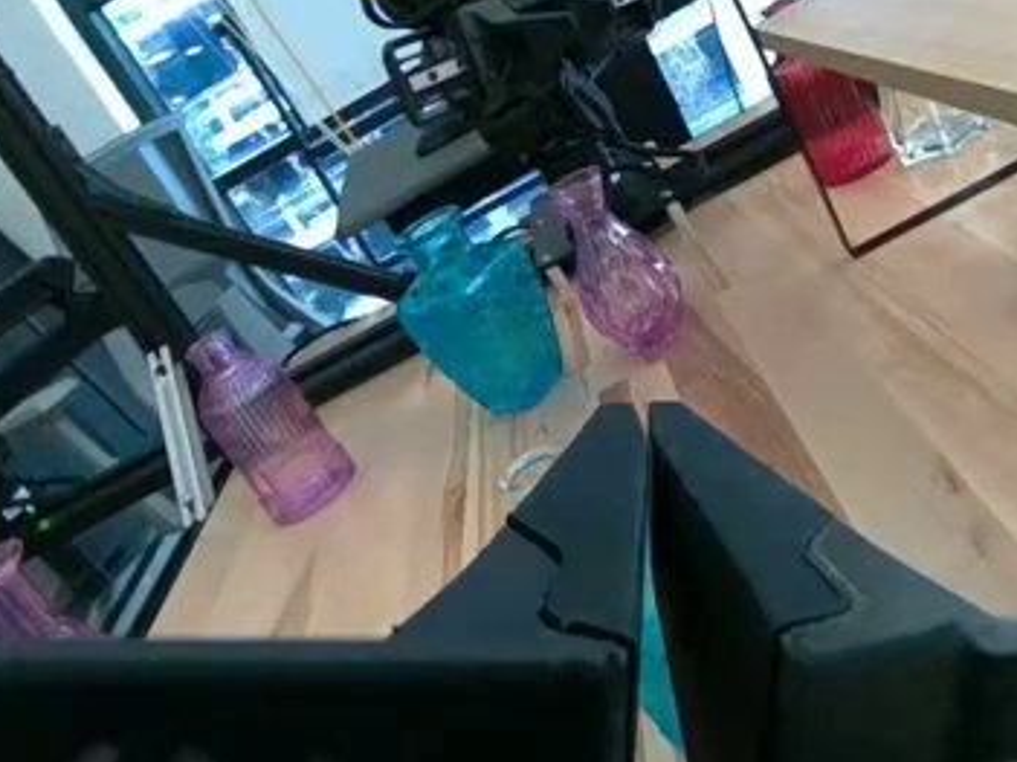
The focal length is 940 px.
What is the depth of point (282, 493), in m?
0.611
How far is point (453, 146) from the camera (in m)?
1.208
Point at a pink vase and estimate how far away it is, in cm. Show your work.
Pixel: (630, 282)
Edge pixels: (580, 290), (646, 238)
Span in the image = √((646 − 580)² + (290 − 238)²) = 84 px
Real span ≈ 5.2 cm
Depth = focal length × real span ÷ span in the image = 940 × 5.2 ÷ 84 = 58.2 cm
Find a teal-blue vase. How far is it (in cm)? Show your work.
Pixel: (473, 308)
Edge pixels: (412, 230), (550, 387)
Span in the image = √((550 − 412)² + (387 − 230)²) = 209 px
Real span ≈ 13.0 cm
Depth = focal length × real span ÷ span in the image = 940 × 13.0 ÷ 209 = 58.5 cm
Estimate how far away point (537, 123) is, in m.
0.699
